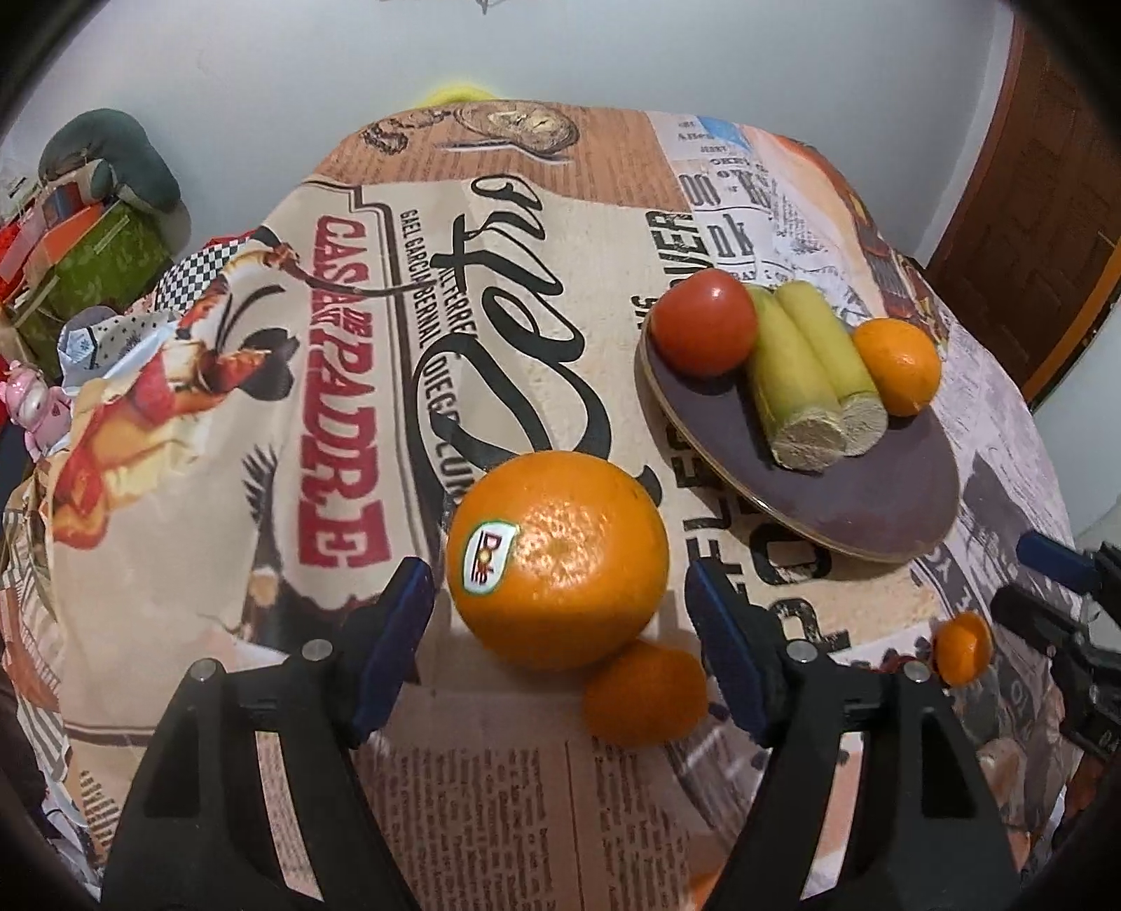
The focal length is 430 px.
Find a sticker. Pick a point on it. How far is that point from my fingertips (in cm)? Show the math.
Where the fingertips would meet: at (560, 563), depth ≈ 13.1 cm
Sticker: at (488, 557), depth ≈ 10.4 cm
Ahead = object depth − fingertip depth = 10.4 − 13.1 = -2.7 cm
Right of the fingertips ≈ -1.8 cm
Down from the fingertips ≈ -0.8 cm
Total distance = √(ahead² + right² + down²) = √((-2.7)² + (-1.8)² + (-0.8)²) = 3.3 cm
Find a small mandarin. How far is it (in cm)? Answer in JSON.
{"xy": [647, 689], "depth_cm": 10.1}
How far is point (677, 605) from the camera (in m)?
0.141
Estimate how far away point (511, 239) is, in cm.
24.0
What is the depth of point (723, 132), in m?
0.369
